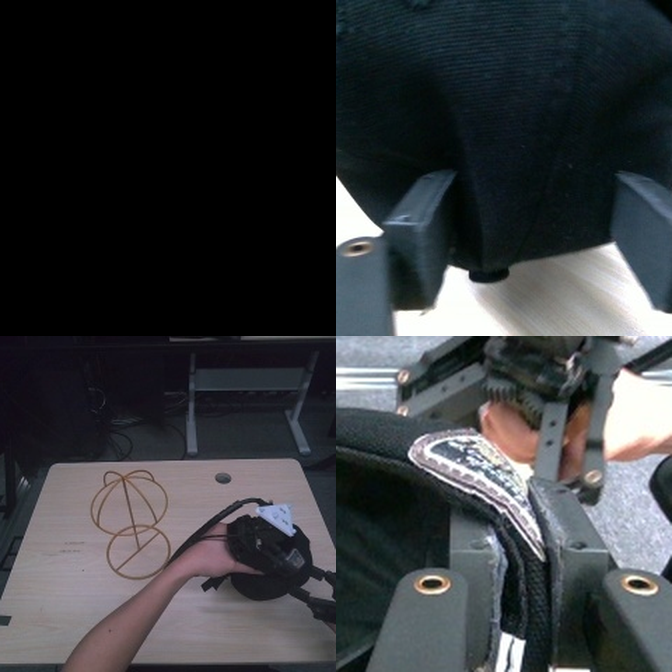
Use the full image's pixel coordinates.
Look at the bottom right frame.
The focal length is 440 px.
[request] For point 545,403 and point 521,555, whose distance to the camera is larger?
[1] point 545,403 [2] point 521,555
[reply] 1
[request] So how far away from us is point 387,369 in this picture?
[1] 30.1 cm [2] 132.2 cm [3] 63.1 cm
[reply] 2
[request] Given point 518,452 and point 606,340, return the one farther from the camera.
[1] point 518,452 [2] point 606,340
[reply] 1
[request] Which has the larger distance to the camera, point 579,449 or point 624,531?
[1] point 579,449 [2] point 624,531
[reply] 2
[request] How far do you reckon point 545,403 is from point 387,369?
[1] 182.2 cm [2] 123.5 cm
[reply] 2
